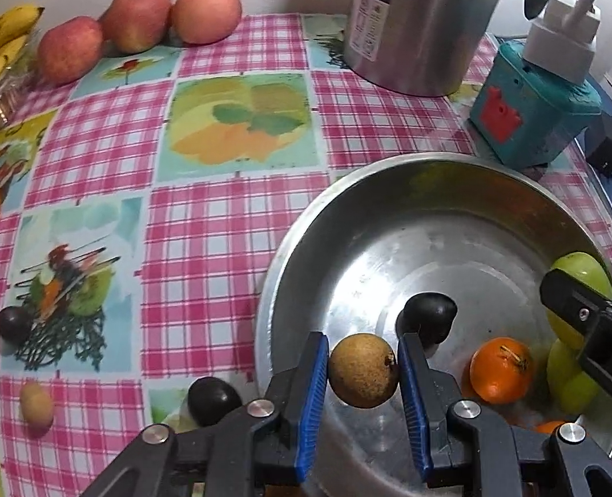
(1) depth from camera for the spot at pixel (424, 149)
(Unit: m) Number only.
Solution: 0.248
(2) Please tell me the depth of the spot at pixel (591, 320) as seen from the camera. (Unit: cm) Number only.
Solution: 10.1
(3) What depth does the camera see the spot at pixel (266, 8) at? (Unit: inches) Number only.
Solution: 13.5
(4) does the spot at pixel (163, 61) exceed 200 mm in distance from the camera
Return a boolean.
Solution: true
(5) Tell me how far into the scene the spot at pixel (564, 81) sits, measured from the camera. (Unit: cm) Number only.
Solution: 17.9
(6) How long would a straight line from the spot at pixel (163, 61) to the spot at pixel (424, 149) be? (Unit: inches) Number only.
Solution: 10.5
